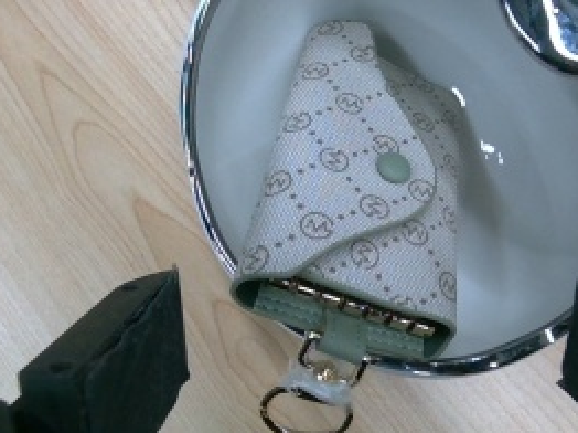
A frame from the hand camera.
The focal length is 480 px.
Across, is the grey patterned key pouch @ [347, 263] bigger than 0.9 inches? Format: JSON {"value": true}
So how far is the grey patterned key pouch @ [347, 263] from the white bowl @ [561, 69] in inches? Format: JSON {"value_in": 2.6}
